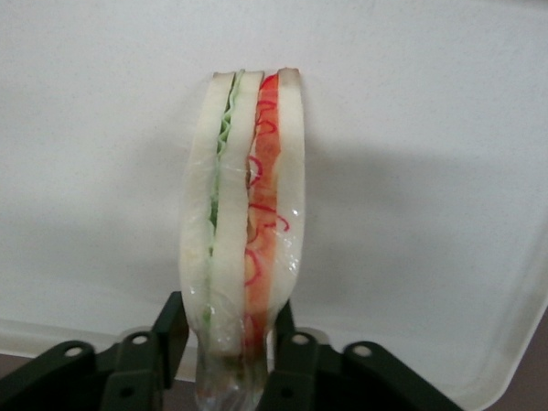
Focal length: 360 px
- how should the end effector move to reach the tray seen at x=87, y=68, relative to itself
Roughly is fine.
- Left: 8 centimeters / up: 11 centimeters / forward: 5 centimeters.
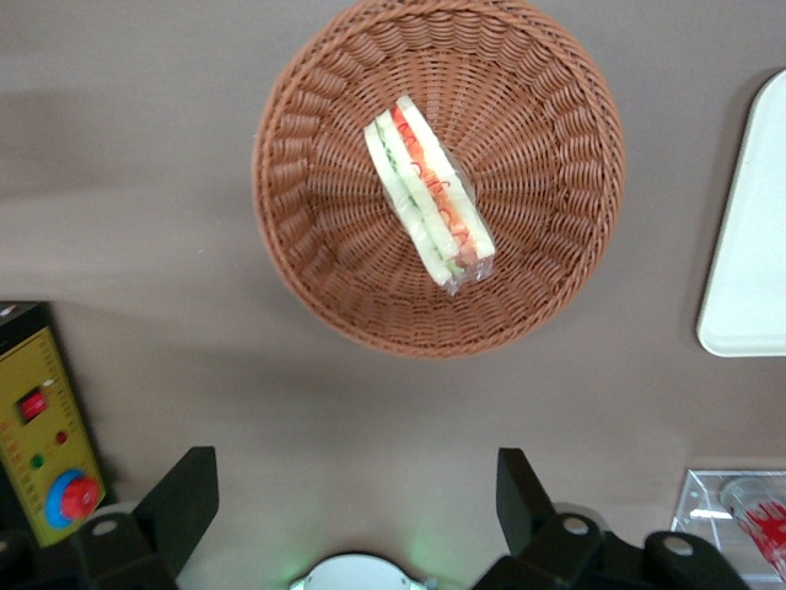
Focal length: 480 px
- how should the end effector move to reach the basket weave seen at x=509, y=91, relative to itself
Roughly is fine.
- Right: 10 centimeters / up: 18 centimeters / forward: 25 centimeters.
